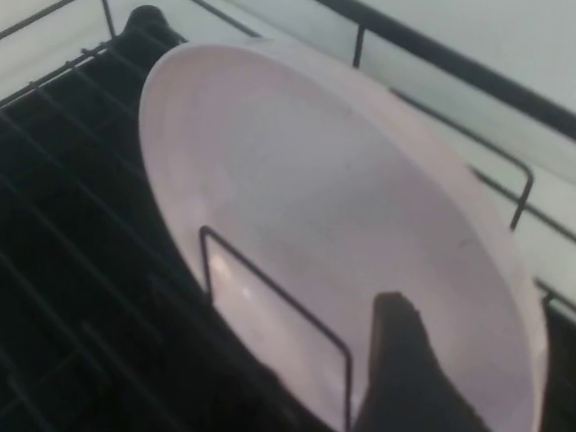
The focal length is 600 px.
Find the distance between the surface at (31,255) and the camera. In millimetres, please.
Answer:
371 mm.
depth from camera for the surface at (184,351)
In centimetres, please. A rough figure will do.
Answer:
32 cm.
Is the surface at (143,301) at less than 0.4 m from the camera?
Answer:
Yes.
